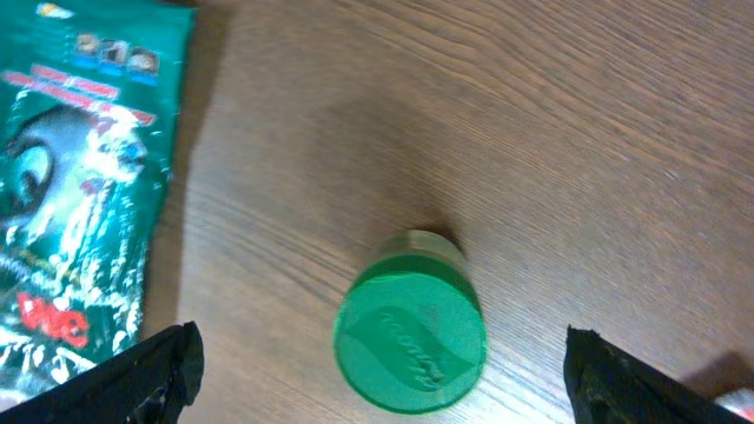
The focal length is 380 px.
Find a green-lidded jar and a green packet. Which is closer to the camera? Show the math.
Green-lidded jar: pixel (409, 324), depth ≈ 15.8 cm
Green packet: pixel (92, 53), depth ≈ 22.3 cm
Depths: 15.8 < 22.3
Answer: green-lidded jar
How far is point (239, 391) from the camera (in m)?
0.274
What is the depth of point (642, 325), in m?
0.226
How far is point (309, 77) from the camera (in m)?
0.232
